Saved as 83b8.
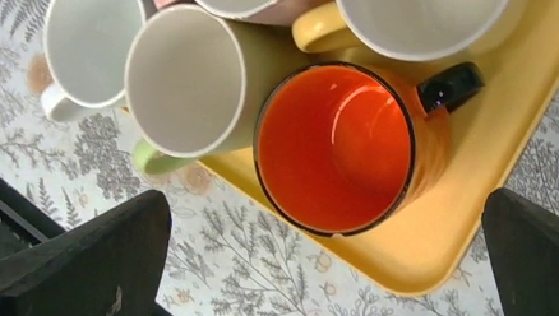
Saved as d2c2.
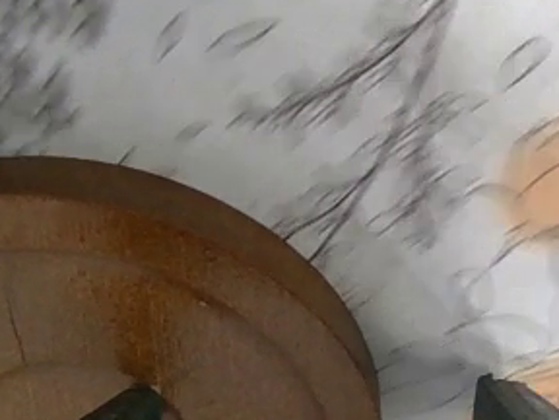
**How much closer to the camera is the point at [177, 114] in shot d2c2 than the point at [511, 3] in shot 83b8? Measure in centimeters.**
9.2cm

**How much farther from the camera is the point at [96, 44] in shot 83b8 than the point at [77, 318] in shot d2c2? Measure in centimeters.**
23.0cm

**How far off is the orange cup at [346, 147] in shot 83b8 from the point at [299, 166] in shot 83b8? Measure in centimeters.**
4.4cm

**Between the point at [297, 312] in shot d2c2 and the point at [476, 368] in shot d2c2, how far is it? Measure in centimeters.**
4.0cm

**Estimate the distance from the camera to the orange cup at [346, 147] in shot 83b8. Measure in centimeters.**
34.4cm

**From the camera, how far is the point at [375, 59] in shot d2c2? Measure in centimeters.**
11.8cm

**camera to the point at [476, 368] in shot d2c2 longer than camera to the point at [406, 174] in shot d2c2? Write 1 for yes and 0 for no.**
1

